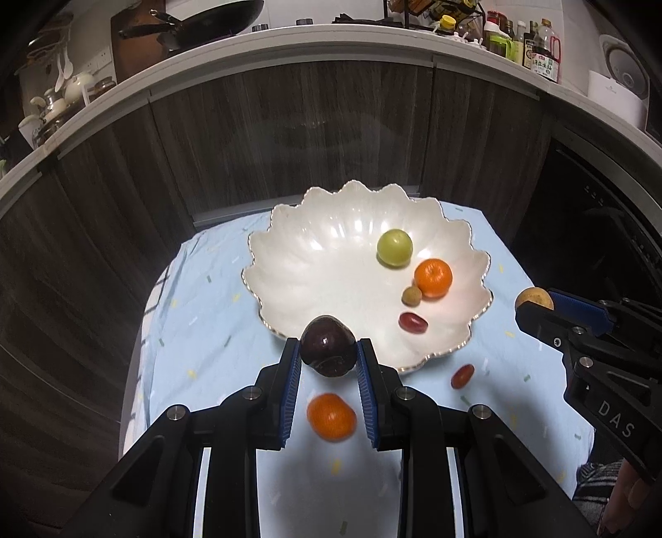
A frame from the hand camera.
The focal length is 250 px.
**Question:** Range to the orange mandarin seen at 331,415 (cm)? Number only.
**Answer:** 18.8

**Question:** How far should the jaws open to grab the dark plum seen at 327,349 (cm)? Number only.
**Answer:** 2.8

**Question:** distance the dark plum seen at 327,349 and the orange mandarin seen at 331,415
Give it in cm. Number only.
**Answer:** 11.4

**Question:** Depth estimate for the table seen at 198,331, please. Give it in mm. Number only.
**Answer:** 284

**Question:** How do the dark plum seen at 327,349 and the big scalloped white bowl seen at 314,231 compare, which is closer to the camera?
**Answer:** dark plum

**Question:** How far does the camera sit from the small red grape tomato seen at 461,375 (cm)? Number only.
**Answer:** 22.5

